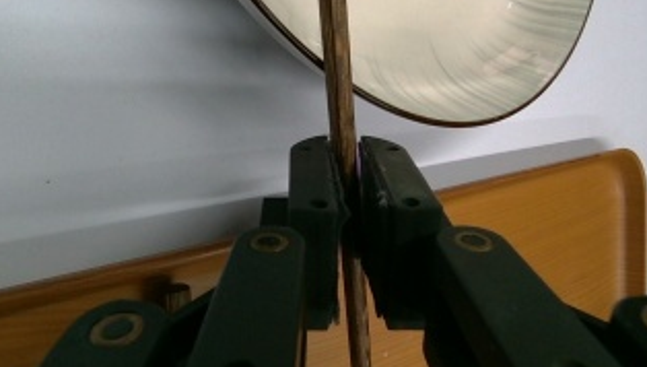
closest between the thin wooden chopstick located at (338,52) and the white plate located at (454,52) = the thin wooden chopstick
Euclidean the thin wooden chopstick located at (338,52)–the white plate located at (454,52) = 3.0 inches
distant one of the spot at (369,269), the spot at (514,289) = the spot at (369,269)
